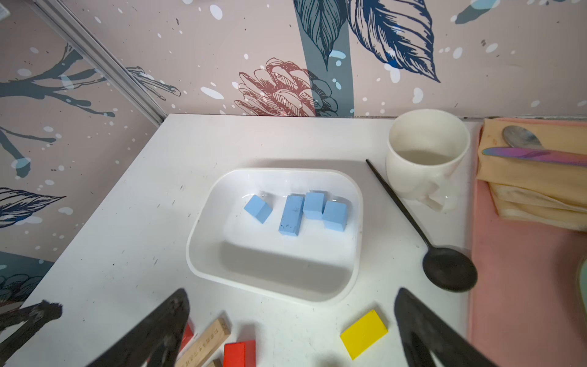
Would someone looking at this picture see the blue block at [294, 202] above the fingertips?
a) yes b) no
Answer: a
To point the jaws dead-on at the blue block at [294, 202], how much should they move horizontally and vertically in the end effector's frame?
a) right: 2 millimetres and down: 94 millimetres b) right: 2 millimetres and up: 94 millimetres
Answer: a
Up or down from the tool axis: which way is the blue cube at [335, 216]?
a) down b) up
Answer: a
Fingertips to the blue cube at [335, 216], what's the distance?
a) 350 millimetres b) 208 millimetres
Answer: b
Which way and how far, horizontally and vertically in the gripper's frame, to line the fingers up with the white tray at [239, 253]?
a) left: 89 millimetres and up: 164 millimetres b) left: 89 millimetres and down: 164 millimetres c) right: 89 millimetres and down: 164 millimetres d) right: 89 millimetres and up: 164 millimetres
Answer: b
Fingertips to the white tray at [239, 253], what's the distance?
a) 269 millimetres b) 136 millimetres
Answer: a
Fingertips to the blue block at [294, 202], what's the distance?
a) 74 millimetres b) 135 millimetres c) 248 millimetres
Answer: c
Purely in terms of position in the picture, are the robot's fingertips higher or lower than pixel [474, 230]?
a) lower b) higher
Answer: a
